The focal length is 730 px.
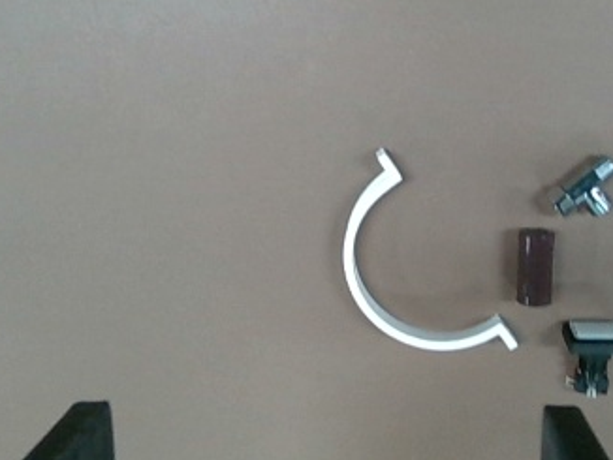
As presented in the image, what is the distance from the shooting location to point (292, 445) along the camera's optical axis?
677 millimetres

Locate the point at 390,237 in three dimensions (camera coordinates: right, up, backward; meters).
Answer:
(0.072, -0.006, -0.619)

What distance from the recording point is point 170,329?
66.3 centimetres

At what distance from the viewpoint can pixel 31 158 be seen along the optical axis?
0.64 meters

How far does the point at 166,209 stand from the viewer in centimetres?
63.7

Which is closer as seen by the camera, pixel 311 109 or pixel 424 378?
pixel 311 109

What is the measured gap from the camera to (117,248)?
65.1 cm

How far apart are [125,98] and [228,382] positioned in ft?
0.86

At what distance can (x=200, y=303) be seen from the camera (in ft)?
2.15

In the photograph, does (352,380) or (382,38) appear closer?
(382,38)

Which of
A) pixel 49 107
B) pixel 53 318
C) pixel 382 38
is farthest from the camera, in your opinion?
pixel 53 318

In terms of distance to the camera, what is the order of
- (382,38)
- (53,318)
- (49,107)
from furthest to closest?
1. (53,318)
2. (49,107)
3. (382,38)

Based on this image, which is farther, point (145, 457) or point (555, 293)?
point (145, 457)

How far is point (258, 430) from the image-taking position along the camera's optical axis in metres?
0.68

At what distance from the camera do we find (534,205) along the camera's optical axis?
23.52 inches

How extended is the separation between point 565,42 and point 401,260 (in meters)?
0.23

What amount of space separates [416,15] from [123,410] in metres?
0.43

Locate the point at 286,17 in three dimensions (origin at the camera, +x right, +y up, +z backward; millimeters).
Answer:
(-16, 173, -585)

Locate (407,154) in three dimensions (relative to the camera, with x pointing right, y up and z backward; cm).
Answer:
(8.4, 6.3, -60.0)

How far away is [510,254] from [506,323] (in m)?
0.06

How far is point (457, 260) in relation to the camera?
61.7 cm

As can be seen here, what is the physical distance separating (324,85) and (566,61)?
0.20 meters

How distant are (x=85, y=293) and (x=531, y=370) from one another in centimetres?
39.6
